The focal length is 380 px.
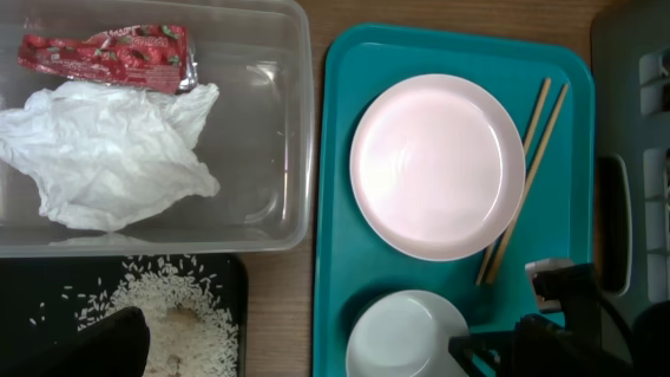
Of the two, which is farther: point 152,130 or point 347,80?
point 347,80

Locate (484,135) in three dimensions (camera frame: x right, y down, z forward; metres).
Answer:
(0.161, -0.057, 0.416)

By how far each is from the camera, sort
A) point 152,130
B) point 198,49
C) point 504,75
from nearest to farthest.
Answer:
point 152,130
point 198,49
point 504,75

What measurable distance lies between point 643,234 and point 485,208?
6.25 inches

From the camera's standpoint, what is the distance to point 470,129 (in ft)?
1.357

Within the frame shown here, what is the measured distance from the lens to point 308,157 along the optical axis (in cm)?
28.2

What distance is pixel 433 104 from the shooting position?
16.04 inches

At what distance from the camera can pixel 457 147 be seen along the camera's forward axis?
411mm

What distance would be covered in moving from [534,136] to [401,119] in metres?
0.157

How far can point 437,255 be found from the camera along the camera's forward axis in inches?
15.40

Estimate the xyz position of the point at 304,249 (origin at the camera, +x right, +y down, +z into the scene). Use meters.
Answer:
(-0.030, 0.061, 0.381)

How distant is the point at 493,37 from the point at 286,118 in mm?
250

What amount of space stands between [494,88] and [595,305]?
9.54 inches

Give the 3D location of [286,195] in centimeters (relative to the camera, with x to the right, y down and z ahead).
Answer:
(-4.8, 0.7, 37.9)

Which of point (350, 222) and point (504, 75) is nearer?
point (350, 222)

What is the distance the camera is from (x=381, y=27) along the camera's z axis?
1.276 feet

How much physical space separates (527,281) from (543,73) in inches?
9.19

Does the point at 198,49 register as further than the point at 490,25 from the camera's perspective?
No

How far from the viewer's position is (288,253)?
37.8cm

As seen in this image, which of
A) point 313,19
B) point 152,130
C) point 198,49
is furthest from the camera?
point 313,19

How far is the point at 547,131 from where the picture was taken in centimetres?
43.0

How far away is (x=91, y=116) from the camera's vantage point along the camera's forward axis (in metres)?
0.318

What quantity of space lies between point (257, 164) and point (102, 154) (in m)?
0.133
